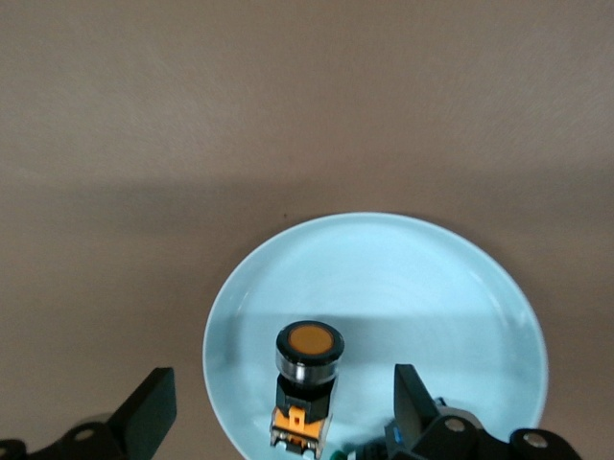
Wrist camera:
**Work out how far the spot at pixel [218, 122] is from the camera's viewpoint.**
20 cm

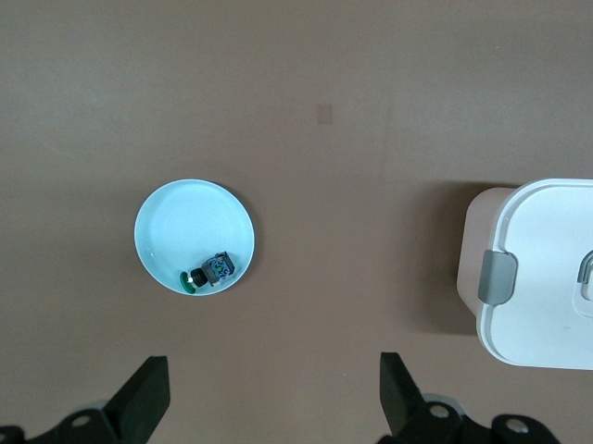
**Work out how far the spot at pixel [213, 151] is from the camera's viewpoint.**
54 cm

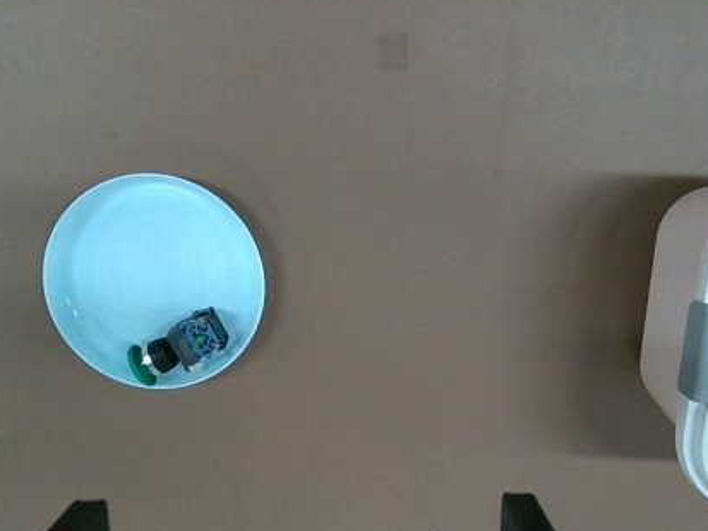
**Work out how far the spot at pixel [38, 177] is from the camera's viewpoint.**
55 cm

